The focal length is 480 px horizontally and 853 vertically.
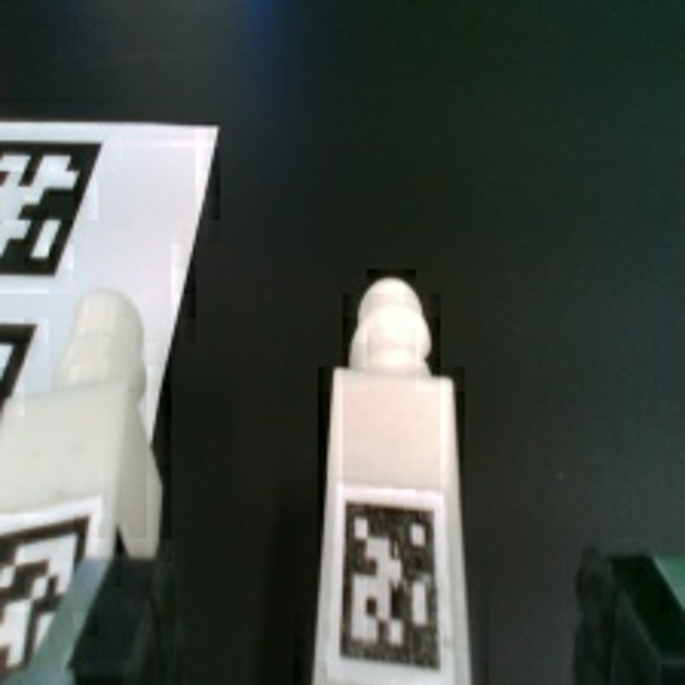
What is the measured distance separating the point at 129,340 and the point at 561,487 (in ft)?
0.424

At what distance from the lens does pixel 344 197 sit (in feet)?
0.649

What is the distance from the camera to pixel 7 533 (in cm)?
10.3

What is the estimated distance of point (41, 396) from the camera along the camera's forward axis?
119 millimetres

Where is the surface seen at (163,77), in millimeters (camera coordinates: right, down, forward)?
(-88, -70, 233)

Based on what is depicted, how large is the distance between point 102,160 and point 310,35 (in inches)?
4.16

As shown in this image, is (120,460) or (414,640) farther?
(120,460)

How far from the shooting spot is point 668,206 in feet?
0.643

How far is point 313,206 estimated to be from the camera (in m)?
0.196

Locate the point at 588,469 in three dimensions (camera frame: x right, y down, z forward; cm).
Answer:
(7.3, 2.3, 14.7)

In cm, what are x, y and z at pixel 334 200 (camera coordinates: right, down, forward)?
(-0.5, -3.2, 19.7)

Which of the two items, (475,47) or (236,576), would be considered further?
(475,47)

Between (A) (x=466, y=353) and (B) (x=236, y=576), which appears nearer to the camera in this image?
(B) (x=236, y=576)

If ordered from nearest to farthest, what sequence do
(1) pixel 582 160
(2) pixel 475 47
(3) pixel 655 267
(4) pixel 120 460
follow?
(4) pixel 120 460, (3) pixel 655 267, (1) pixel 582 160, (2) pixel 475 47

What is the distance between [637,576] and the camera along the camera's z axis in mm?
76

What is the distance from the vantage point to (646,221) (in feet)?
0.631

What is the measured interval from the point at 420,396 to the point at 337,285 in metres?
0.068

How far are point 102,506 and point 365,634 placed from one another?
0.060 m

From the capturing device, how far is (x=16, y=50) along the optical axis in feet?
0.801

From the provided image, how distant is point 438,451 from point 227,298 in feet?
0.308

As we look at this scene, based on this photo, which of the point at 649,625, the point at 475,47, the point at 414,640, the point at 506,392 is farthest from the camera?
the point at 475,47

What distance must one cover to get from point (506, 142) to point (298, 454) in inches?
4.99

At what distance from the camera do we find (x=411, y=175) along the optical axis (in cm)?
20.4
